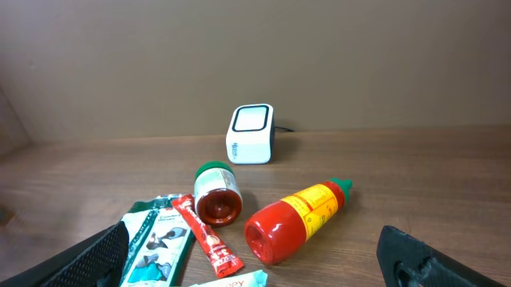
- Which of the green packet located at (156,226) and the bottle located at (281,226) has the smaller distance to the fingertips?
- The bottle.
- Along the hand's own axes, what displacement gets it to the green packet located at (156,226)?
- 138 mm left, then 190 mm down, then 211 mm forward.
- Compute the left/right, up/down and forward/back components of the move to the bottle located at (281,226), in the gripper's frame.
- 29 mm right, then 125 mm down, then 142 mm forward.
